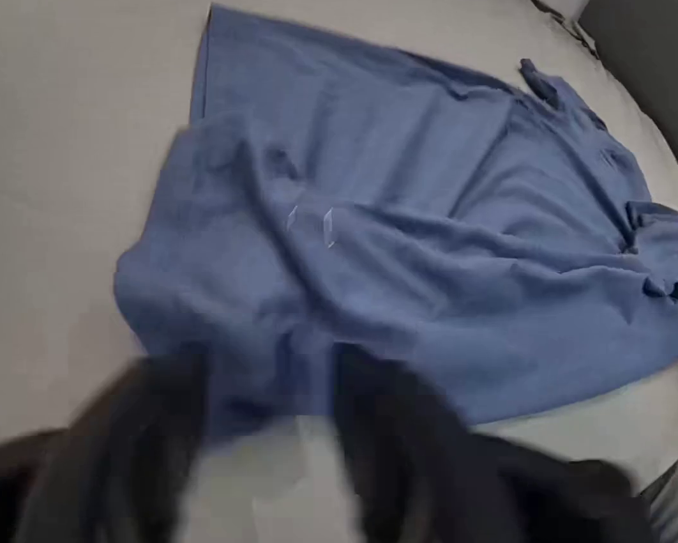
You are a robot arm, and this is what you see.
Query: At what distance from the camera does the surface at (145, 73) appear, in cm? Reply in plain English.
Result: The surface at (145, 73) sits 21.5 centimetres from the camera.
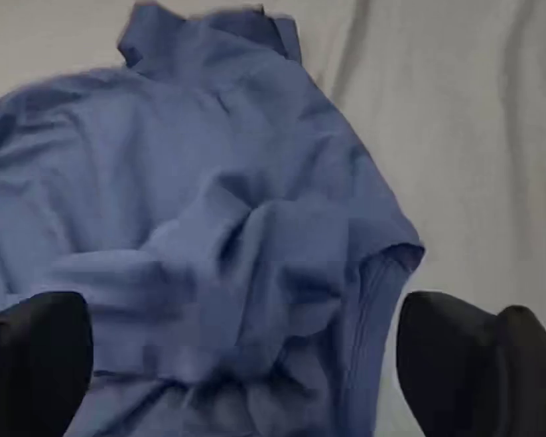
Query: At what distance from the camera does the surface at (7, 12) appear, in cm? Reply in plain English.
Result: The surface at (7, 12) sits 50.2 centimetres from the camera.
